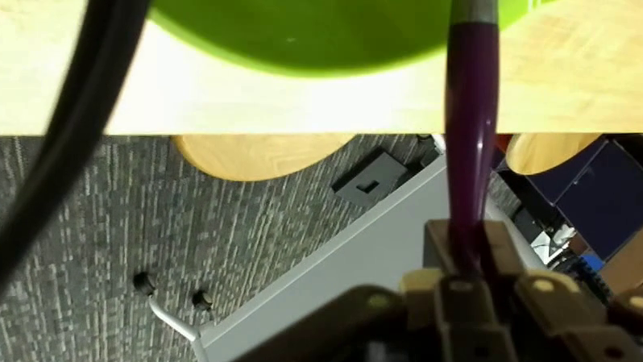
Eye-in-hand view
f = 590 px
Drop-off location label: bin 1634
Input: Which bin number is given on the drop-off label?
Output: Bin 1634
Input: Depth reading at pixel <376, 213>, in feet?
Output: 7.0 feet.
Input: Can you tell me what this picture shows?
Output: A gripper holds a purple-handled utensil over a pale wooden table with a bright green object on it, with a patterned floor and a grey panel visible beyond.
Input: From where this photo was taken, how far away is pixel <175, 247>, in feet?
Output: 6.9 feet.
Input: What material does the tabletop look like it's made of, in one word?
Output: Wood
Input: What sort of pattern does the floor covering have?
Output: Short broken stripes in grey tones
Input: How far off is the point at <473, 95> from whoever took this picture, in feet?
Output: 0.5 feet.
Input: In this picture, how far from the camera is pixel <50, 98>, in feet?
Output: 0.8 feet.
